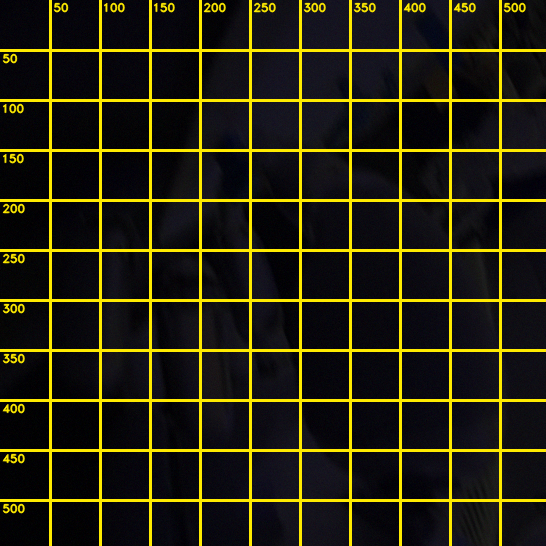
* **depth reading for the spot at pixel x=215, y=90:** 8 centimetres.
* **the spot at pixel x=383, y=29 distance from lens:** 9 centimetres.
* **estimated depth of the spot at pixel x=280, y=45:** 6 centimetres.
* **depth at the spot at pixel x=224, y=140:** 11 centimetres.
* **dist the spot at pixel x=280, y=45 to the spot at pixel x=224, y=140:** 6 centimetres.
